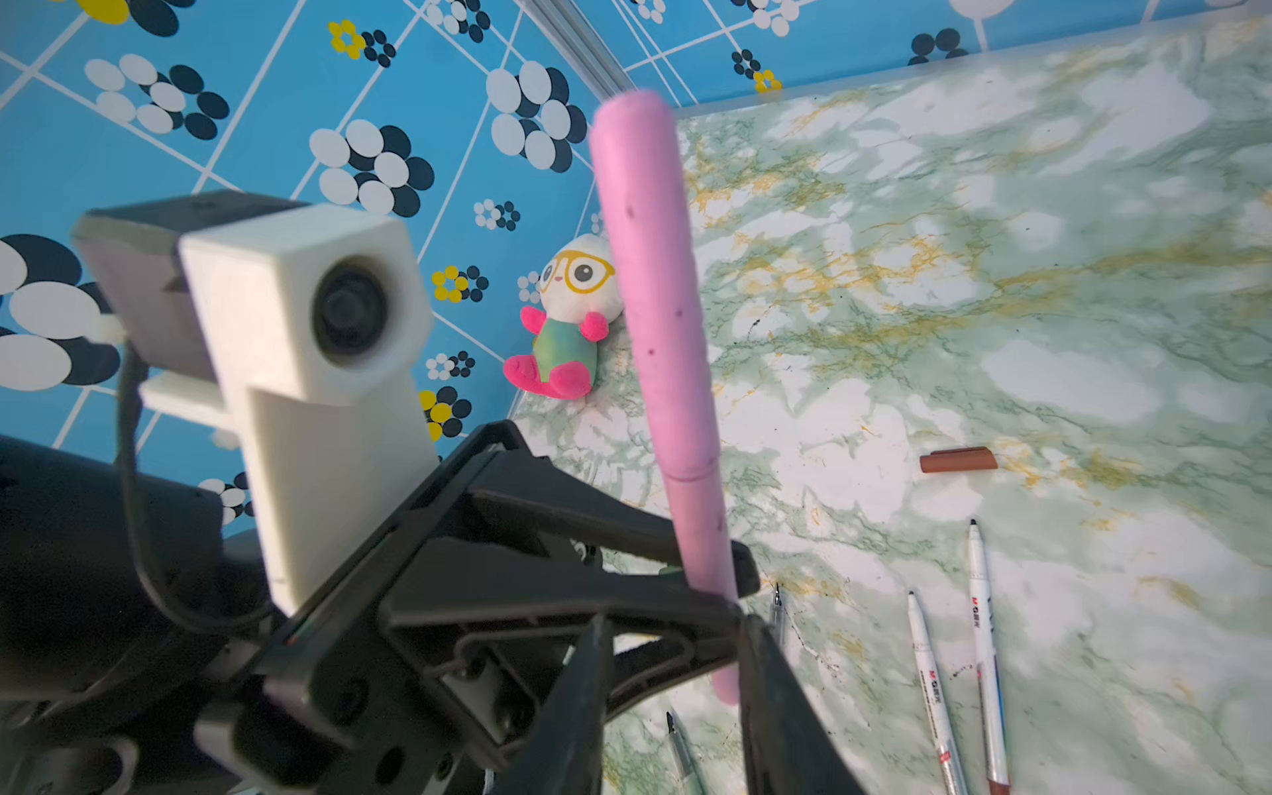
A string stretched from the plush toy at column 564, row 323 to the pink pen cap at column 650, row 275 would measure 46.8 cm.
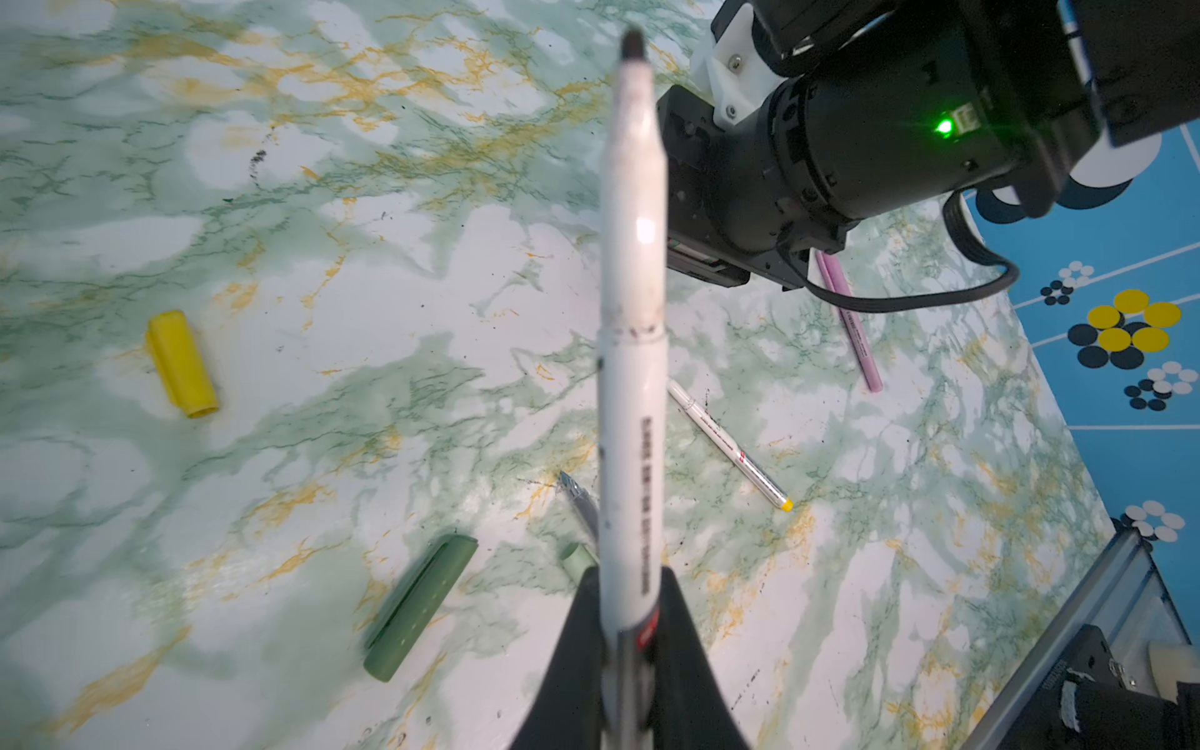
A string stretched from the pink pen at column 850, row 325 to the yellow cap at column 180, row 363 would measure 44.3 cm.
